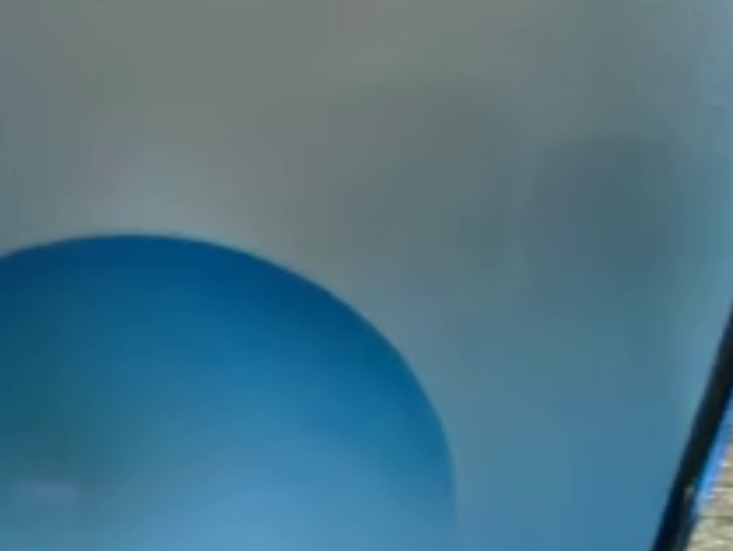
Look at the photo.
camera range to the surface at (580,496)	8.3 cm.
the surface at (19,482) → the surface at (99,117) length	2.6 cm.
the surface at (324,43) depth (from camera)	6.7 cm.
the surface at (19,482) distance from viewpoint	7.4 cm.
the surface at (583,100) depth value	7.1 cm.
